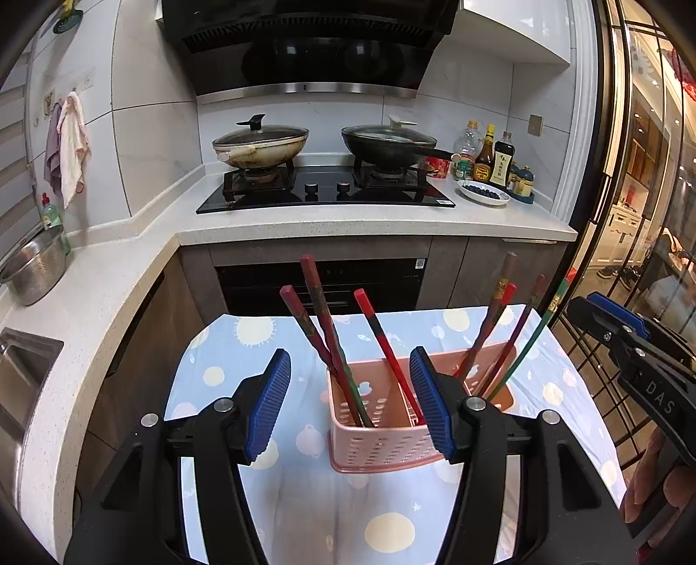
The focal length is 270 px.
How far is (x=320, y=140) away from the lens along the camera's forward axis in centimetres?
101.3

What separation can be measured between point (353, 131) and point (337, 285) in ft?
1.64

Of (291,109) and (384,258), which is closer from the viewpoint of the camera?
(384,258)

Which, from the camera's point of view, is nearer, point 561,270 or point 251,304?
point 251,304

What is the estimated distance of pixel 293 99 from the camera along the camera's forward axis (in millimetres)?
887

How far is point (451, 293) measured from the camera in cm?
83.3

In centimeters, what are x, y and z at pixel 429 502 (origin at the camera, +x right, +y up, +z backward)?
(9.2, -24.8, -21.6)

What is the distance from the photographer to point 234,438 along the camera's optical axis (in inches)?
2.48

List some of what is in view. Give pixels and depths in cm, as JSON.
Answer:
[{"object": "cloth-covered tabletop", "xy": [305, 500], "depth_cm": 21.7}]

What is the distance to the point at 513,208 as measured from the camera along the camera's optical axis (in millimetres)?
819

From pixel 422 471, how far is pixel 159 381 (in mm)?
553

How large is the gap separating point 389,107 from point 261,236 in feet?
2.67

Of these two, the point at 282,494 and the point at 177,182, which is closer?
the point at 282,494

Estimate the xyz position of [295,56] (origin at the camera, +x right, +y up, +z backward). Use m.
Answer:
(-0.188, 0.801, -0.682)

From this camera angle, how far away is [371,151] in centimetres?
75.3

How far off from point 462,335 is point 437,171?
81.0cm

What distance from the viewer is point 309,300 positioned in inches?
30.58

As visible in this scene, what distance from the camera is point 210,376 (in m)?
0.33
